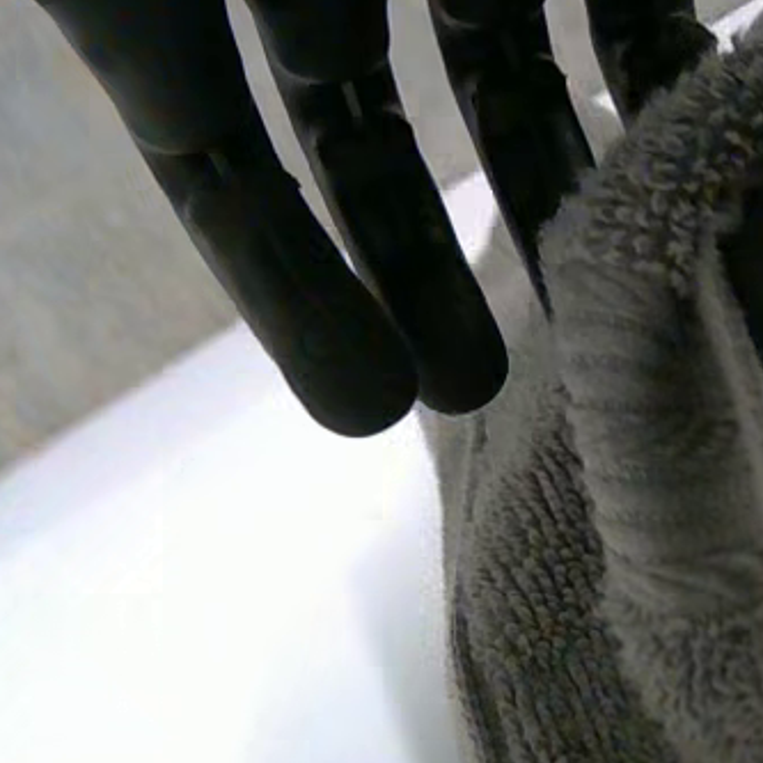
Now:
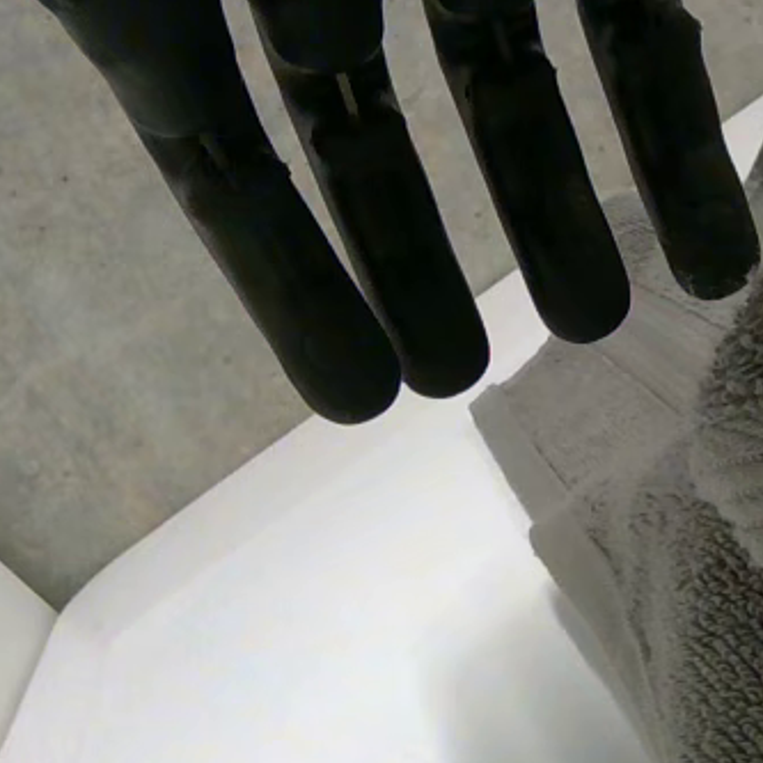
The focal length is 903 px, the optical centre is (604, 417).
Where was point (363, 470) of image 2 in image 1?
[267, 407]
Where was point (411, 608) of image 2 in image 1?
[302, 586]
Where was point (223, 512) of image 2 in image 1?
[110, 440]
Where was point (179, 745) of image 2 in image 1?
[23, 730]
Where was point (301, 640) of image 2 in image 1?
[175, 611]
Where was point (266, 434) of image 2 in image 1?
[163, 351]
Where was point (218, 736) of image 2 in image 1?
[67, 725]
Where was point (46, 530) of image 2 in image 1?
out of view
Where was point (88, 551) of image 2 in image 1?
out of view
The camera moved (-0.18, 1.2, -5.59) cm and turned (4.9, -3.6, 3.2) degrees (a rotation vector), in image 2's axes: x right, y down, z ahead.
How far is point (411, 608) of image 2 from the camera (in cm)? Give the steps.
Same point in image 1: (302, 586)
Lens distortion: small
With the camera's turn undone = (302, 586) rotated by (-4.9, 3.6, -3.2) degrees = (370, 679)
Disparity in y = 679 − 608 = 71 px
Pixels from centre = 679 − 417 = 262 px
Depth = (focal length × move down − pixels from centre × move ahead) ÷ disparity = (903 × 1.2 − 262 × (-5.59)) ÷ 71 = (1083.6 − (-1464.58)) ÷ 71 = 2548.18 ÷ 71 = 35.9 cm
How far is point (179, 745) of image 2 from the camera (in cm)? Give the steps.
Same point in image 1: (23, 730)
Lens distortion: too large to triangulate
Depth ≈ 37.2 cm
